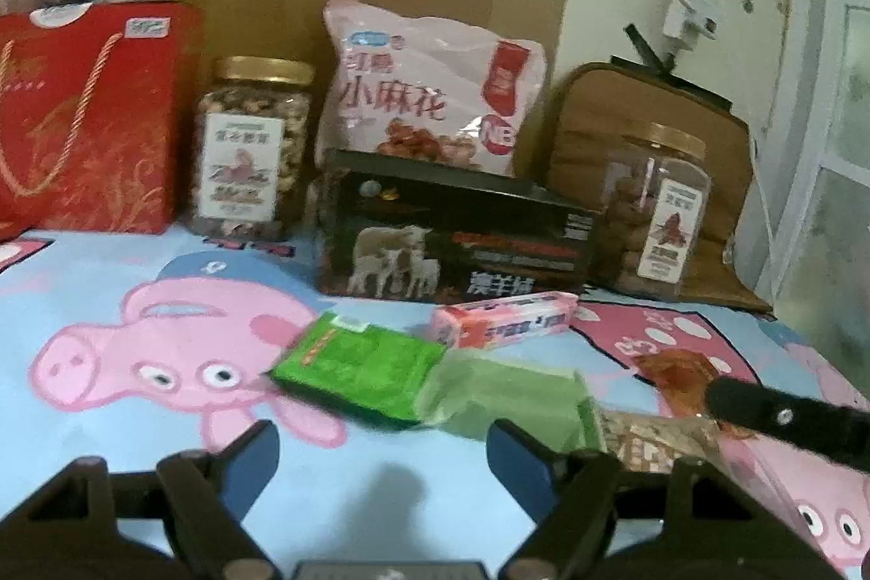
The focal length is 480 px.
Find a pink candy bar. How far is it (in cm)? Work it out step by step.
Position in the image: (490, 323)
Edge pixels: (501, 298), (507, 343)
Span in pixels = sqrt((507 - 501)^2 + (343 - 298)^2) = 45 px
True span: about 2.7 cm
Depth = focal length * true span / span in pixels = 480 * 2.7 / 45 = 28.8 cm
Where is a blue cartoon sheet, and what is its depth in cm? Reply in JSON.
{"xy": [11, 361], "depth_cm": 18.0}
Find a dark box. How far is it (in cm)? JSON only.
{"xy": [408, 230], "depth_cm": 29.9}
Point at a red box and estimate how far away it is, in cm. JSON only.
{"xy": [79, 96], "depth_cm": 28.7}
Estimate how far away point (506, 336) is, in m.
0.283
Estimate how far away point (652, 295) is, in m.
0.419
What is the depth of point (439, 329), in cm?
26.4
